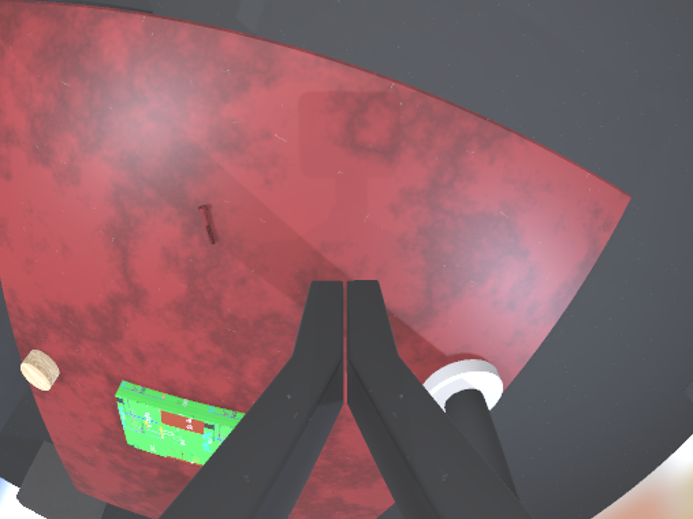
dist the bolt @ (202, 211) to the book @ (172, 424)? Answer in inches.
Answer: 10.6
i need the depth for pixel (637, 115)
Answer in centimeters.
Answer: 101.7
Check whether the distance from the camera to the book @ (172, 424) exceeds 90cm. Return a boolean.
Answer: false
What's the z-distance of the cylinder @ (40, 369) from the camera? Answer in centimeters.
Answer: 34.2
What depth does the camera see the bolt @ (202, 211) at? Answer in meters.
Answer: 0.268
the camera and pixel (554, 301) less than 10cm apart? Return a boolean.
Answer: false
